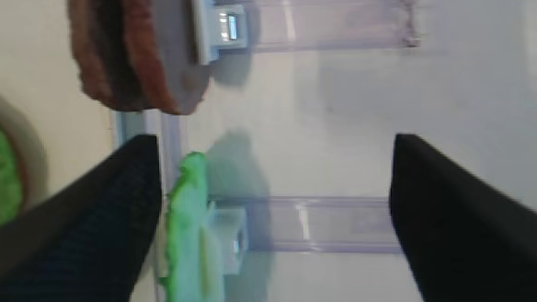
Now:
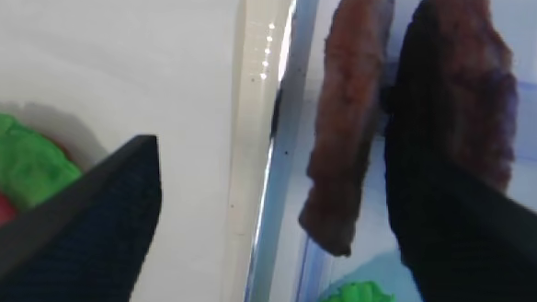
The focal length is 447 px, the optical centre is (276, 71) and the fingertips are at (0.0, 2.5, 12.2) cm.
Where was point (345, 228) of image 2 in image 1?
[100, 84]
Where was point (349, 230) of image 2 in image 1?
[107, 86]
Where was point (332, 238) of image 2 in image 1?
[96, 91]
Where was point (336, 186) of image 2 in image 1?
[83, 58]
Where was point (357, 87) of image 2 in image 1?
out of view
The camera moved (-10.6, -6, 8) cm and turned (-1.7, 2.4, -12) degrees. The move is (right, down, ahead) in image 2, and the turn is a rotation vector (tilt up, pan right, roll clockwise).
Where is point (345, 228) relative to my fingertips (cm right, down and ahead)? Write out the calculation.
Same point in image 1: (100, 84)
Lens distortion: small
With the camera's turn undone = (100, 84) rotated by (1.7, -2.4, 12) degrees = (81, 31)
Shift in x = 81 - 345 = -264 px
Pixels from centre = 81 - 276 = -195 px
Depth = (focal length * move right - pixels from centre * move ahead) / shift = (447 * (-10.6) - (-195) * 8) / (-264) = (-4738.2 - (-1560)) / (-264) = -3178.2 / (-264) = 12.0 cm
Right of the camera = (x - centre x) * depth / focal length = (345 - 276) * 12.0 / 447 = 1.9 cm
Down from the camera = (y - centre y) * depth / focal length = (228 - 71) * 12.0 / 447 = 4.2 cm
From the fingertips = (right, down, depth) - fingertips = (1.9, 4.2, 12.0) - (0.0, 2.5, 12.2) = (1.9, 1.7, -0.2) cm
Between the fingers? maybe
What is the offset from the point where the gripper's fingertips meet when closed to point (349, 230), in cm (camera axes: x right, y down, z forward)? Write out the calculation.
Same point in image 1: (107, 86)
Lens distortion: small
With the camera's turn undone = (107, 86) rotated by (1.7, -2.4, 12) degrees = (87, 35)
Shift in x = 87 - 349 = -262 px
Pixels from centre = 87 - 276 = -189 px
Depth = (focal length * move right - pixels from centre * move ahead) / shift = (447 * (-10.6) - (-189) * 8) / (-262) = (-4738.2 - (-1512)) / (-262) = -3226.2 / (-262) = 12.3 cm
Right of the camera = (x - centre x) * depth / focal length = (349 - 276) * 12.3 / 447 = 2.0 cm
Down from the camera = (y - centre y) * depth / focal length = (230 - 71) * 12.3 / 447 = 4.4 cm
From the fingertips = (right, down, depth) - fingertips = (2.0, 4.4, 12.3) - (0.0, 2.5, 12.2) = (2.0, 1.9, 0.1) cm
Between the fingers? maybe
